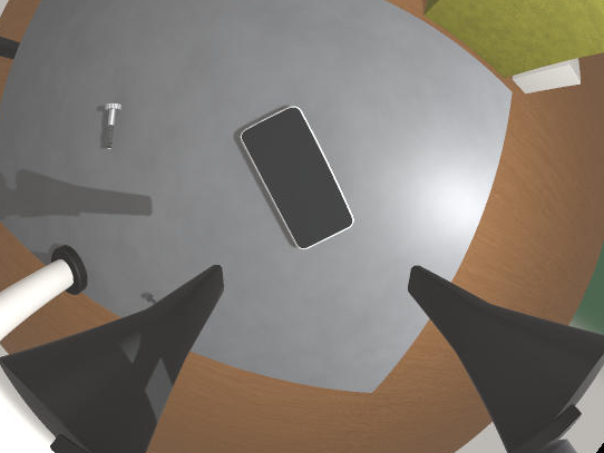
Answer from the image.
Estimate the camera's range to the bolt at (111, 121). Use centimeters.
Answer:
Depth: 22 centimeters.
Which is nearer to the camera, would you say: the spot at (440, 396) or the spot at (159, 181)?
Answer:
The spot at (159, 181) is closest.
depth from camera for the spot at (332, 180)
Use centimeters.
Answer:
Approximately 26 centimeters.
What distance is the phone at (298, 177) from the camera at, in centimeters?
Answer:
Maybe 26 centimeters.
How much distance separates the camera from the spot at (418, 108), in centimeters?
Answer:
That's 25 centimeters.
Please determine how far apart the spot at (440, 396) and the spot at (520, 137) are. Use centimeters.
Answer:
That's roughly 226 centimeters.
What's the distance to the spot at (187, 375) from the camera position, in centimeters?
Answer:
That's 133 centimeters.
